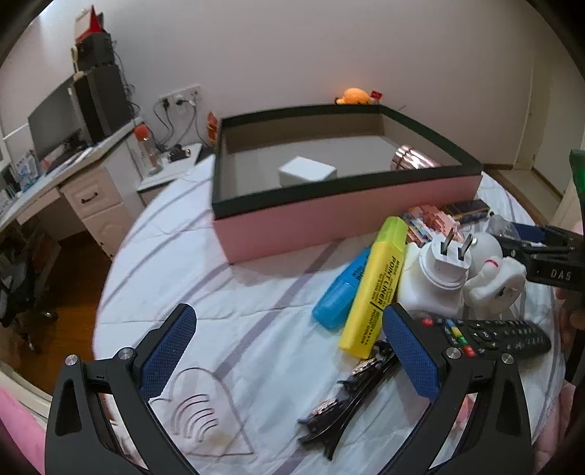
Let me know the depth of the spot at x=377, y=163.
It's 27.1 cm away.
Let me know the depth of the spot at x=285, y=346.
It's 12.7 cm away.
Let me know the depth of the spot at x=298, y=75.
It's 99.4 cm away.
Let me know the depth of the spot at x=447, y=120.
It's 127.8 cm away.
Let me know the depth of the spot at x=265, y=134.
It's 32.2 cm away.
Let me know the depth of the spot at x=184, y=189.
It's 26.6 cm away.
